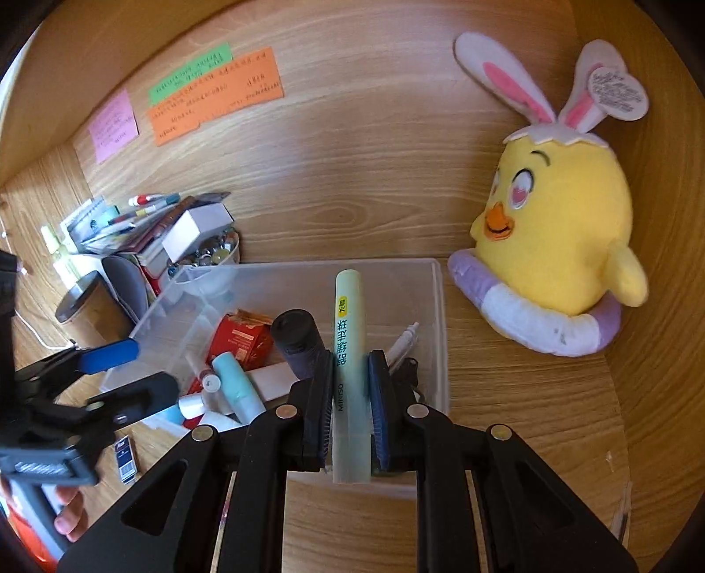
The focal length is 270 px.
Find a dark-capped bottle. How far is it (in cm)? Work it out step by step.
Location: (300, 340)
Opposite edges: (279, 352), (320, 335)
Apparent span = √((320 - 279)² + (352 - 335)²) = 44 px
Physical span ≈ 2.5 cm
Distance from the camera = focal length × physical span / apparent span = 270 × 2.5 / 44 = 15.3 cm
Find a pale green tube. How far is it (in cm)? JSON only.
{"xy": [349, 335], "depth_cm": 12.3}
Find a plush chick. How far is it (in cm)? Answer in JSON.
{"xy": [560, 246], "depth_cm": 12.7}
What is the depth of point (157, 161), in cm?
29.5
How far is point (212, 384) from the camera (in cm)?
19.1
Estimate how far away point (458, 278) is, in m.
0.19
